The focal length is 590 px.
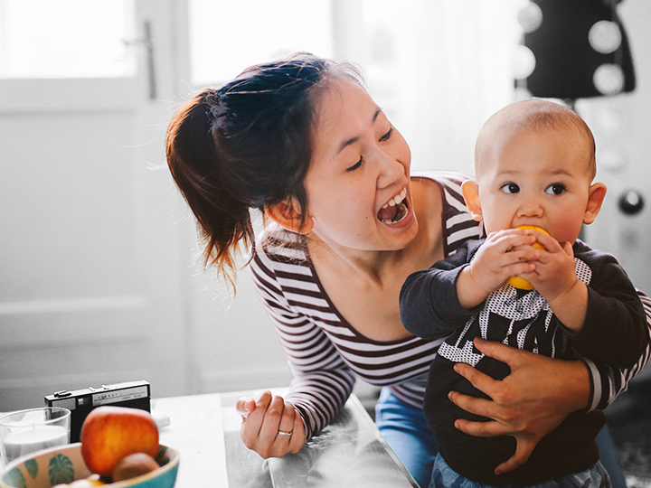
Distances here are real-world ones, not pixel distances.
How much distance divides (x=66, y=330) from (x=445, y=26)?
6.19ft

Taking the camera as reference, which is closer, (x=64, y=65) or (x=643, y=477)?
(x=643, y=477)

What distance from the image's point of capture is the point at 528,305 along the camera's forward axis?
766mm

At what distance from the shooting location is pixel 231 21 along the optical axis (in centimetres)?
231

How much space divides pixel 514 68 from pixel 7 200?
6.23 ft

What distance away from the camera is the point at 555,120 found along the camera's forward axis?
757mm

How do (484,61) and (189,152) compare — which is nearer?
(189,152)

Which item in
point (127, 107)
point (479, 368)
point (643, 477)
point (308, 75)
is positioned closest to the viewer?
point (479, 368)

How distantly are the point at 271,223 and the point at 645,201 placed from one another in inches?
74.5

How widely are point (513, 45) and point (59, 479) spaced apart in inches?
84.9

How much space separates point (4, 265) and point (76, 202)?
367mm

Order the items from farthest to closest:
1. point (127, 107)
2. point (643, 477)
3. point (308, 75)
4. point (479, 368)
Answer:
point (127, 107) > point (643, 477) > point (308, 75) > point (479, 368)

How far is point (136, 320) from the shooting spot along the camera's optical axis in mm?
2342

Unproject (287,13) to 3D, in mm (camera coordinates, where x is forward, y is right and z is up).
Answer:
(2338, -148, 913)

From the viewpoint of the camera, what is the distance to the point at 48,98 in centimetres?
221

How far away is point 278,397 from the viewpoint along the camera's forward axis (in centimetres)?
89

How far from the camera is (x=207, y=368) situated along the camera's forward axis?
2.42 m

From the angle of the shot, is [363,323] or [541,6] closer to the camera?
[363,323]

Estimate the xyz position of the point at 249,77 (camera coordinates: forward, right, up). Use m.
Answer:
(0.96, -0.12, 0.27)

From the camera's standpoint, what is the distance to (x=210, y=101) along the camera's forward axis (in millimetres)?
1002

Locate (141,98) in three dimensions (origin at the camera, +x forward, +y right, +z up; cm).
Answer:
(227, -71, 56)

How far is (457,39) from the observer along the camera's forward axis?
229 cm

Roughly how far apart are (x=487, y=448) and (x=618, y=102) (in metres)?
2.10
